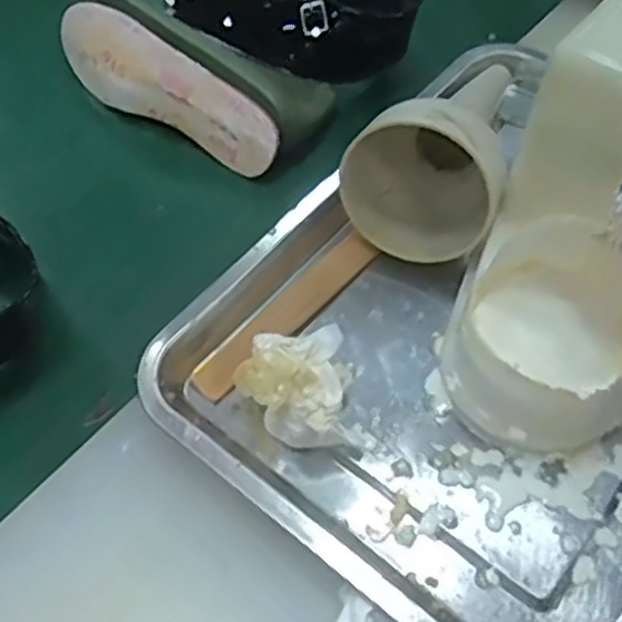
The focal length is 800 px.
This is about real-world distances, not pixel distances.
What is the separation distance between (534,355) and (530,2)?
0.415 metres

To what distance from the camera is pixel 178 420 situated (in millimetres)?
422

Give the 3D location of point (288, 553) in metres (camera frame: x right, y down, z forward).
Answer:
(-0.012, 0.118, 0.399)

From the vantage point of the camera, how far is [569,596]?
1.293 feet

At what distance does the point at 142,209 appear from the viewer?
1.947 feet

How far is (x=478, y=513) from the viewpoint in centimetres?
41.3

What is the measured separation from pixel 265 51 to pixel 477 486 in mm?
371

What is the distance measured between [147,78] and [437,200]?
0.853 ft

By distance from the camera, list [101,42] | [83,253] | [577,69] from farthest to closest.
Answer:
[101,42], [83,253], [577,69]

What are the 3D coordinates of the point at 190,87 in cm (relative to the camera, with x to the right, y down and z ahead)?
(-9.2, -17.1, 60.0)

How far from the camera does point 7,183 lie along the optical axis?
0.614 m

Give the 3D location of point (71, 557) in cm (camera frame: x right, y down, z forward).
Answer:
(-12.1, 12.4, 40.3)

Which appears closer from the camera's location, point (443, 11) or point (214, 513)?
point (214, 513)

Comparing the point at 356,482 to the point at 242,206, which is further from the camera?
the point at 242,206

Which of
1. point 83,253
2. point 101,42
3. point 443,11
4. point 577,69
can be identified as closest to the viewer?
point 577,69

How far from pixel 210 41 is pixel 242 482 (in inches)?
14.09

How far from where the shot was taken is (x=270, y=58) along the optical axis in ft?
2.030

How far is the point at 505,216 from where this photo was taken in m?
0.458

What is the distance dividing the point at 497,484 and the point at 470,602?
0.061 metres

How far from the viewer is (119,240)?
57.7 centimetres

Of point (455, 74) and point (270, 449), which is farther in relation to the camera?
point (455, 74)

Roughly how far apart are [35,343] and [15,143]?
21.1 centimetres

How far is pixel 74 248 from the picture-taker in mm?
573
